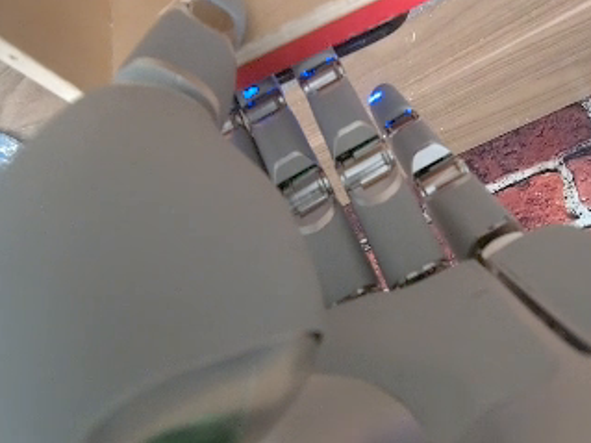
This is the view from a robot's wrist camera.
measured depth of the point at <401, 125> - 13.8 cm
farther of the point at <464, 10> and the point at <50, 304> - the point at <464, 10>
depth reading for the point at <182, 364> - 4.7 cm
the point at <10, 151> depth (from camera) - 29.2 cm
